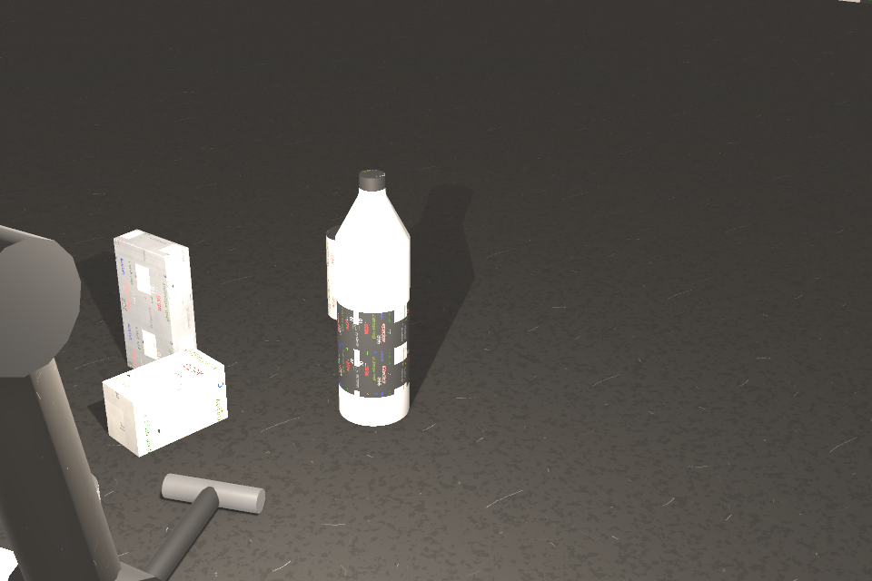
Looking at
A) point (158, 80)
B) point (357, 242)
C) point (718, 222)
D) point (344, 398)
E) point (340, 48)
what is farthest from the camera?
point (340, 48)

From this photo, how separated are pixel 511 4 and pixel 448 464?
2624 millimetres

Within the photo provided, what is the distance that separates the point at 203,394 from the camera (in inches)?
54.71

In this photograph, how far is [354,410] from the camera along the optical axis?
1.42 meters

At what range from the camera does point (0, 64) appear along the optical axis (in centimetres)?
293.4

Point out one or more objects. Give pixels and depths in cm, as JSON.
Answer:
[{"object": "box", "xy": [165, 400], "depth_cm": 135.1}, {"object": "hammer", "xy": [198, 515], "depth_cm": 121.3}]

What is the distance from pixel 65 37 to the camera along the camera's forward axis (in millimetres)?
3207

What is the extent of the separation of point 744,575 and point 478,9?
2721 millimetres

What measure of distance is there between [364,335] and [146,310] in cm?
30.6

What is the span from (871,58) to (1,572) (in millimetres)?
2713

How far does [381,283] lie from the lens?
4.390 feet

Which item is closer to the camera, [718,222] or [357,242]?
[357,242]

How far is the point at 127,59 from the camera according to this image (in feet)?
9.85

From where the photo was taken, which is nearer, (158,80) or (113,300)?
(113,300)

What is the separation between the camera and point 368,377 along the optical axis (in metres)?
1.39

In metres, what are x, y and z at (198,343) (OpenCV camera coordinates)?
(-0.329, 0.074, 1.605)

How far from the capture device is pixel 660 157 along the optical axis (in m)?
2.36

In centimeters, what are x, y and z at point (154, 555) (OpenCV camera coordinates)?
(-28.0, 26.4, 115.3)
